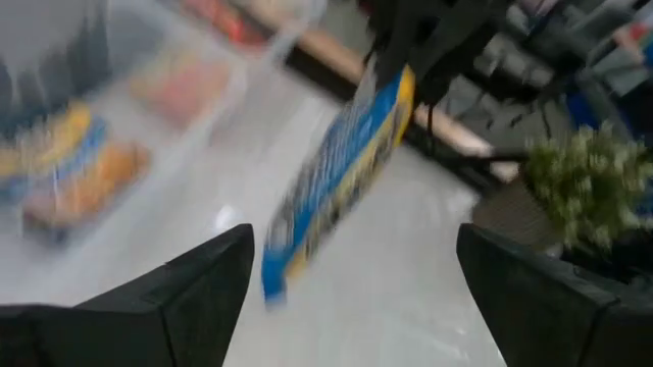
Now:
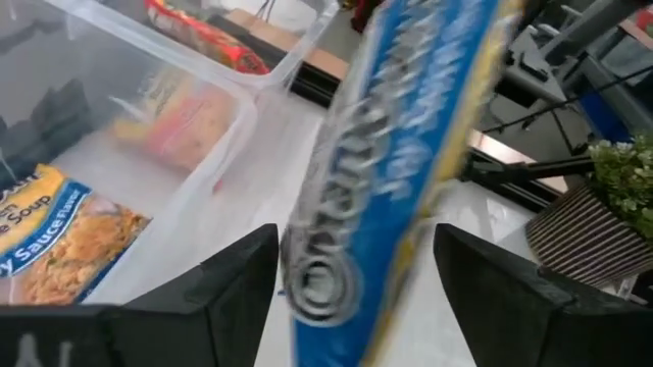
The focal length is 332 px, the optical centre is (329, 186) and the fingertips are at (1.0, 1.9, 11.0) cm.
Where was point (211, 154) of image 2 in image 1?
[206, 112]
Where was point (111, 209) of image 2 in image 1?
[126, 143]
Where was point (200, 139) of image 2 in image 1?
[200, 96]
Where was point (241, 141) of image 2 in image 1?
[233, 103]
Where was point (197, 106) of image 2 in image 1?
[202, 68]
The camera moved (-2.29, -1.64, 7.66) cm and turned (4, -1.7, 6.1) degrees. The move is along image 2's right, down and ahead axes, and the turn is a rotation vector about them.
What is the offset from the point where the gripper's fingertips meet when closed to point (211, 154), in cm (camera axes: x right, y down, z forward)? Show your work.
Match in image 1: (206, 112)
Lens distortion: small, but the point shifts too little to triangulate reliably
Depth by eye ≈ 17.5 cm
Right of the camera = (x - centre x) × depth / focal length = (211 - 329) × 17.5 / 332 = -6.2 cm
Down from the camera = (y - centre y) × depth / focal length = (154 - 186) × 17.5 / 332 = -1.7 cm
Offset = (right, down, depth) - fingertips = (-6.2, -1.7, 17.5) - (1.0, 1.9, 11.0) = (-7.2, -3.6, 6.5) cm
Would closing now pinch that exact spot? no
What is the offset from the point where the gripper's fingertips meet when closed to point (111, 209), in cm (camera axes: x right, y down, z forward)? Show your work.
Match in image 1: (126, 143)
Lens distortion: small
Corrected for the turn = (126, 143) rotated by (-4, 1.7, -6.1) degrees = (138, 188)
Disparity in x = 138 - 111 = 27 px
Pixels from centre = 138 - 329 = -191 px
Depth = (focal length × move right - pixels from centre × move ahead) / disparity = (332 × (-2.29) - (-191) × 7.66) / 27 = (-760.28 - (-1463.06)) / 27 = 702.78 / 27 = 26.0 cm
Right of the camera ≈ -17.3 cm
Down from the camera ≈ 1.8 cm
Offset = (right, down, depth) - fingertips = (-17.3, 1.8, 26.0) - (1.0, 1.9, 11.0) = (-18.3, -0.1, 15.0) cm
Would closing now pinch that exact spot? no
